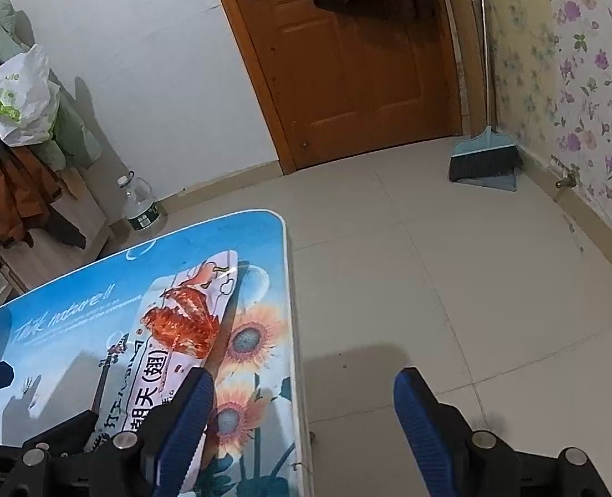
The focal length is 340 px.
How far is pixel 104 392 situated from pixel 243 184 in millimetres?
1491

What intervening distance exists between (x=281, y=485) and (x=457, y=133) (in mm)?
1707

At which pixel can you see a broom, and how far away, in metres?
[485, 158], 1.100 metres

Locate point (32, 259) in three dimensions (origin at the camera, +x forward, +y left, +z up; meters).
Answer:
(1.011, 1.068, -0.011)

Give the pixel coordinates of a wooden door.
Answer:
(347,58)

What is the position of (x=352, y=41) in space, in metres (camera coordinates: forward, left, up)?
(1.210, -0.190, 0.864)

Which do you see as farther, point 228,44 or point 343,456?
point 228,44

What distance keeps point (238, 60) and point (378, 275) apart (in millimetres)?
1033

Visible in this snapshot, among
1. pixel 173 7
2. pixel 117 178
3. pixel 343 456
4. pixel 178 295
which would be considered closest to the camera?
pixel 178 295

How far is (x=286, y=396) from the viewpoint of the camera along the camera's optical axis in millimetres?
138

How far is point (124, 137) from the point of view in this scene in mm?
1379

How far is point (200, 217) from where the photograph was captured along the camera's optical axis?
1511 mm

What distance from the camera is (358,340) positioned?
2.585ft

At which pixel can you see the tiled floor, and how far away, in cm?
(469, 291), 80.2 cm

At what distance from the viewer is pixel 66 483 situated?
5.2 cm

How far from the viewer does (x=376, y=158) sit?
1.477 meters

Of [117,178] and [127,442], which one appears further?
[117,178]

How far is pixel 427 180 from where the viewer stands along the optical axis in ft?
4.070

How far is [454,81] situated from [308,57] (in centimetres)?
66.2

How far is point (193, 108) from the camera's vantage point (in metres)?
1.352
